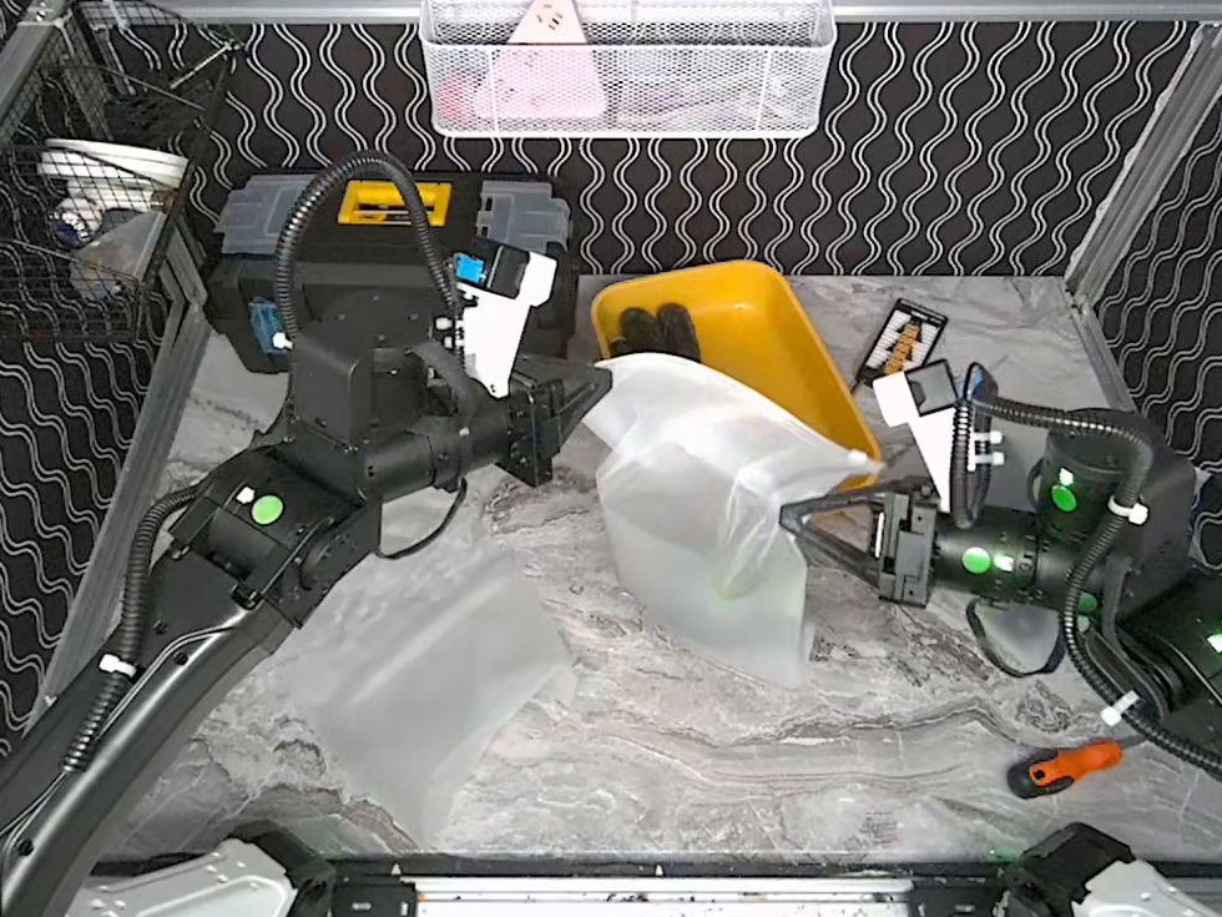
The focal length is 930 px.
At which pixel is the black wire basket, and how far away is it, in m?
(70, 197), 0.883 m
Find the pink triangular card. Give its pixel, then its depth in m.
(545, 70), 0.880 m
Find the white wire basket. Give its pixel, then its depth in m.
(510, 55), 0.905 m
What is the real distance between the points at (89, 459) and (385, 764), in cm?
47.5
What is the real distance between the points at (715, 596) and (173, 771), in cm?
53.6
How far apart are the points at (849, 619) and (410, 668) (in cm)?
43.8
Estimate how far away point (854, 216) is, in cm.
119.3
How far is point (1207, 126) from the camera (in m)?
1.036
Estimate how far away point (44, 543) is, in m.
0.933
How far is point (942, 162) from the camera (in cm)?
113.4
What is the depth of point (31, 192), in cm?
92.5
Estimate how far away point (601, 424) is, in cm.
68.6
